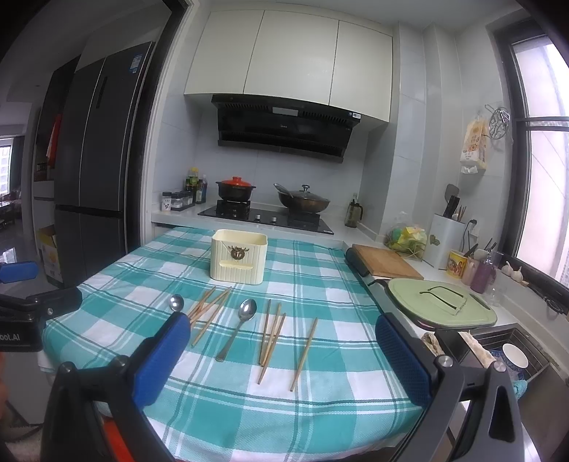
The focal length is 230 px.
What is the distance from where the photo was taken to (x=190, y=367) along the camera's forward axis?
0.297m

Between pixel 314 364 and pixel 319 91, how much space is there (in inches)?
50.58

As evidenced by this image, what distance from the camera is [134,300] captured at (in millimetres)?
437

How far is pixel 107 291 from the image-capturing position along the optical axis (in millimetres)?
429

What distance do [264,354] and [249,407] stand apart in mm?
124

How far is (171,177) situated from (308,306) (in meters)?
1.125

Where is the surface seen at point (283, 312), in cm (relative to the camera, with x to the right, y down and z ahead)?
(-0.2, 19.7, 52.1)

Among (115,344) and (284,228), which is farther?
(284,228)

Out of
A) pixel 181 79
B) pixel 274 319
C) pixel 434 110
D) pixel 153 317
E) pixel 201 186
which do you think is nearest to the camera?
pixel 153 317

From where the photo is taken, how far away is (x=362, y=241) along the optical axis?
114.1 cm

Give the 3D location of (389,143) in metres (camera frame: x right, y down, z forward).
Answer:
(0.598, -0.510, 1.125)

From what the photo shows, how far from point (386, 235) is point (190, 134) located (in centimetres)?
139.7

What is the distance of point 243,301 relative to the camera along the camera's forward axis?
540 millimetres

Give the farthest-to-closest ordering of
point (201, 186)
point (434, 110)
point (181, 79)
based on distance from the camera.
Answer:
point (201, 186), point (181, 79), point (434, 110)

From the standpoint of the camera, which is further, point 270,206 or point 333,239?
point 270,206

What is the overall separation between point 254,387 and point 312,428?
11.4 cm

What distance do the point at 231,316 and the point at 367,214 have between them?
1.146 m

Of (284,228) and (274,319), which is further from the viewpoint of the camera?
(284,228)

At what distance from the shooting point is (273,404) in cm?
25.8

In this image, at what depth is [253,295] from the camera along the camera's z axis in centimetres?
57.7

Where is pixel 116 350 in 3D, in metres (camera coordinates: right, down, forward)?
(-0.301, 0.206, 0.274)

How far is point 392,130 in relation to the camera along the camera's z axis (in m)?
1.087

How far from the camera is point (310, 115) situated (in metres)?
1.232
